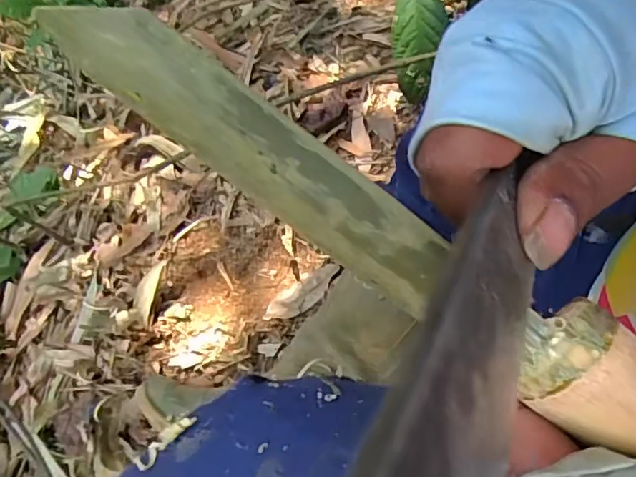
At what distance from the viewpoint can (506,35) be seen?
0.471 feet

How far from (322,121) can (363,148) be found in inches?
3.34

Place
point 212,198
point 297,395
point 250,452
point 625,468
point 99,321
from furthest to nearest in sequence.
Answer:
point 212,198 > point 99,321 > point 297,395 > point 250,452 > point 625,468

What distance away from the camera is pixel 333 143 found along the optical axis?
0.833m

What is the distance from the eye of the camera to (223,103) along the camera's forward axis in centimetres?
14.2

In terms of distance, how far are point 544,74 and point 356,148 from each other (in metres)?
0.677

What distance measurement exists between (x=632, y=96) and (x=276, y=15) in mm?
1109

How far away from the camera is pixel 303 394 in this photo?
0.191 m

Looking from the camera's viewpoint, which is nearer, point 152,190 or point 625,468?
point 625,468

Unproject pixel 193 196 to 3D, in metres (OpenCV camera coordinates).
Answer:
(-0.197, -0.069, 0.939)

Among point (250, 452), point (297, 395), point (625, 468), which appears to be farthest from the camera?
point (297, 395)

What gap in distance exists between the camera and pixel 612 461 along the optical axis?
13.8cm

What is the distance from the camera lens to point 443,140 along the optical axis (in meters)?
0.145

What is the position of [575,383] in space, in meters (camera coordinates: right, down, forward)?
(0.071, 0.040, 0.142)

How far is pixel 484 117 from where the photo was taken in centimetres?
13.8

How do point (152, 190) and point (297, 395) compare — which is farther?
point (152, 190)

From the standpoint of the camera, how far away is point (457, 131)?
0.466 feet

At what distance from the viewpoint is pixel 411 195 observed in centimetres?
53.4

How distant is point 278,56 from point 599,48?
95.2 cm

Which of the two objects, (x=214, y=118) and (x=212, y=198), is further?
(x=212, y=198)

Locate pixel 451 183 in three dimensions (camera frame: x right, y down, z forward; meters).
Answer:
(0.037, -0.015, 0.146)

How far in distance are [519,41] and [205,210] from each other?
820 mm

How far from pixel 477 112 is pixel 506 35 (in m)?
0.025
